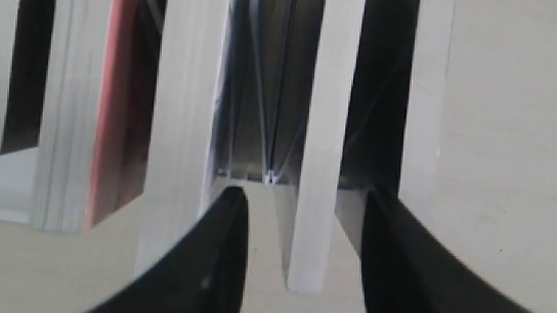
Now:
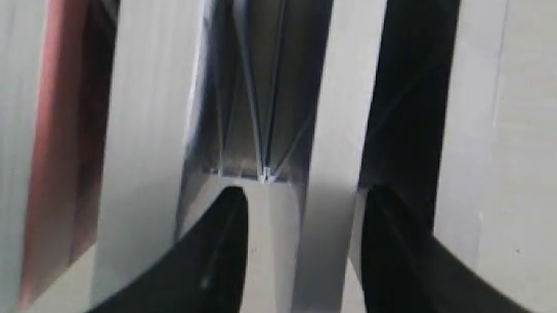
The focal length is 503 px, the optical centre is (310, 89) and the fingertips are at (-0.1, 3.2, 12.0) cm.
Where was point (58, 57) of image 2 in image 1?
[118, 42]
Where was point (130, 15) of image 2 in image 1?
[175, 2]
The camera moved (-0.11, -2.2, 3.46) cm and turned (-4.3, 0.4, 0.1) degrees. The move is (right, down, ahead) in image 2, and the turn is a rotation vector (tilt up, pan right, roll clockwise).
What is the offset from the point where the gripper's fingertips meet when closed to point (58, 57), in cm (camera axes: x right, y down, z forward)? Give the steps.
In image 1: (118, 42)
Lens distortion: small
Without the rotation = (118, 42) rotated by (4.3, -0.4, -0.1) degrees = (112, 4)
Shift in x = 112 - 58 = 54 px
Pixels from centre = 112 - 310 = -198 px
Depth = (focal length · move right - pixels from centre · move ahead) / shift = (503 · (-0.11) - (-198) · 3.46) / 54 = (-55.33 - (-685.08)) / 54 = 629.75 / 54 = 11.7 cm
Right of the camera = (x - centre x) · depth / focal length = (58 - 310) · 11.7 / 503 = -5.9 cm
Down from the camera = (y - centre y) · depth / focal length = (57 - 89) · 11.7 / 503 = -0.7 cm
Offset = (right, down, depth) - fingertips = (-5.9, -0.7, 11.7) - (-0.1, 3.2, 12.0) = (-5.8, -3.9, -0.3) cm
Would the fingertips close on that exact spot? no
